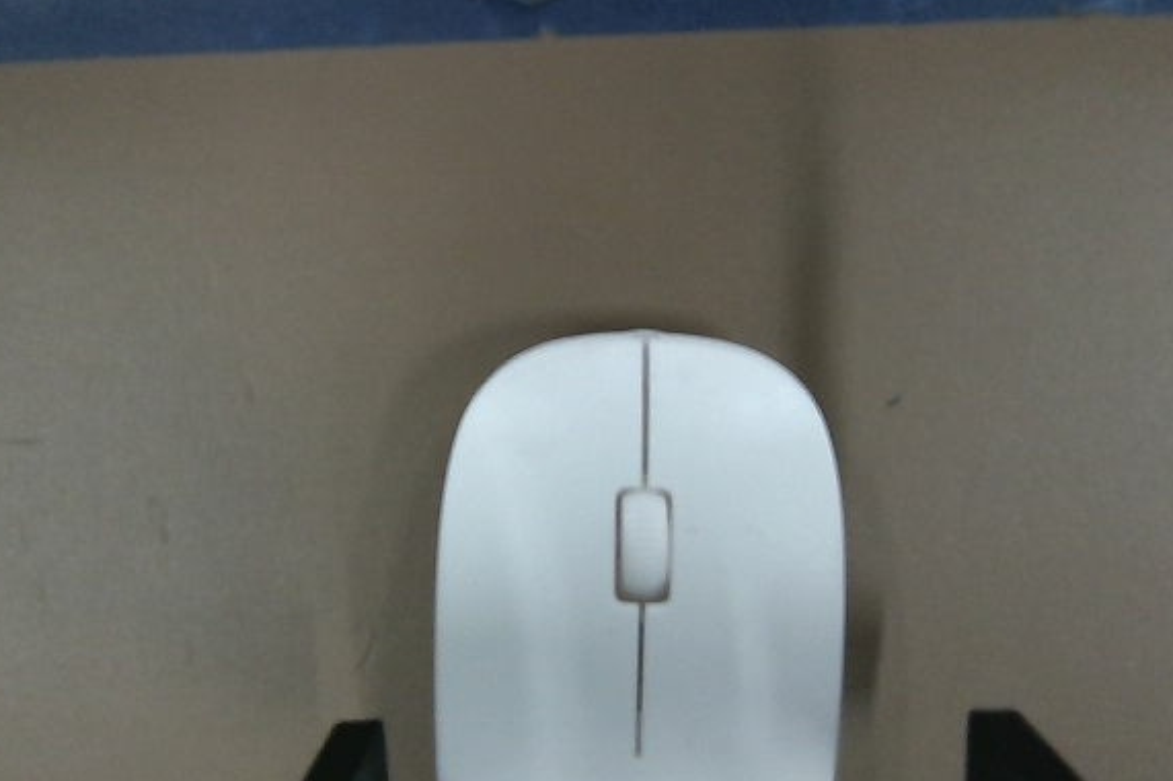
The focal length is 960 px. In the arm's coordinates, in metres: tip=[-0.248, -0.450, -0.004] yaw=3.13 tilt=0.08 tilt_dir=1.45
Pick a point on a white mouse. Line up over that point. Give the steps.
White mouse: at (637, 621)
Spot straight below the gripper: (670, 736)
Offset right in the image ≈ -0.005 m
Offset up in the image ≈ 0.029 m
Image right, in the arm's axes = (cos(yaw), sin(yaw)) = (cos(3.13), sin(3.13)) = (-1.000, 0.012)
Image up, in the arm's axes = (-sin(yaw), cos(yaw)) = (-0.012, -1.000)
Move = offset right × image right + offset up × image up = -0.005 × (-1.000, 0.012) + 0.029 × (-0.012, -1.000) = (0.005, -0.029) m
New position = tip + move = (-0.248, -0.450) + (0.005, -0.029) = (-0.243, -0.479) m
Distance to move = √(0.005² + (-0.029)²) = 0.029 m
Lined up before moving (within 0.02 m)? 0.029 ≥ 0.02, so no
